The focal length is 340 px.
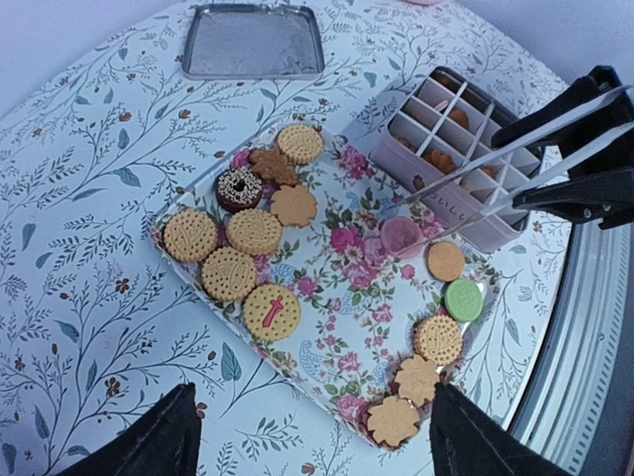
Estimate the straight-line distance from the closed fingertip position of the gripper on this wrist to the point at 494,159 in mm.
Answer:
178

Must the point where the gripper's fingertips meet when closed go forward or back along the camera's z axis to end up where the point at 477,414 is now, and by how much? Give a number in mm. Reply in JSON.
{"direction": "back", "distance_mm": 23}

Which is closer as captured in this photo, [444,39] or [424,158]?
[424,158]

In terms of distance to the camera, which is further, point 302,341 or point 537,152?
point 537,152

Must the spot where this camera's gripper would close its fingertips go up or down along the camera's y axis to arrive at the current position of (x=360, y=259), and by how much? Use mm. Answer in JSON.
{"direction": "up", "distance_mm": 28}

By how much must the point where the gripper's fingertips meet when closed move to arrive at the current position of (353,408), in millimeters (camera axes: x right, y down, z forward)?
(33, 95, 164)

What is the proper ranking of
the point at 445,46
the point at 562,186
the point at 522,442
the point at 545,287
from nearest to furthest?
the point at 562,186
the point at 522,442
the point at 545,287
the point at 445,46

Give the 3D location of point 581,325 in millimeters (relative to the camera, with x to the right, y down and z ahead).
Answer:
(344, 118, 328)

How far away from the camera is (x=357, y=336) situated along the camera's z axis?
0.926 feet

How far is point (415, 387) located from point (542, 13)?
799mm

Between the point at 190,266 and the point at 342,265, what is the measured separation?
0.136 metres

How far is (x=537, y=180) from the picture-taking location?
0.548 feet

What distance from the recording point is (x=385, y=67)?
1.444 ft

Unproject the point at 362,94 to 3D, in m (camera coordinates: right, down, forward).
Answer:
(0.062, -0.178, 0.406)

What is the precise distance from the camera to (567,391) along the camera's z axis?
291 mm

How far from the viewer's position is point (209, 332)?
267 millimetres

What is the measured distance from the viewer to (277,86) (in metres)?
0.390

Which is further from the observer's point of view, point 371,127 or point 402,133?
point 371,127

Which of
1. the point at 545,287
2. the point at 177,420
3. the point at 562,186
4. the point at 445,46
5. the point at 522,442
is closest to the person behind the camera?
the point at 177,420

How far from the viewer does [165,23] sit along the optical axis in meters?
0.418

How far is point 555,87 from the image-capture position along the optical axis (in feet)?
1.780

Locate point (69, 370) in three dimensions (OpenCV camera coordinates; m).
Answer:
(-0.216, 0.121, 0.228)

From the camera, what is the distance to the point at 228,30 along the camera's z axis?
16.60 inches

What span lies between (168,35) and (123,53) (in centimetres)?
7.2

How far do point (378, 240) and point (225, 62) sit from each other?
294 millimetres

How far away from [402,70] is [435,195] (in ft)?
0.754

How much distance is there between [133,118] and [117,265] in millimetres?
177
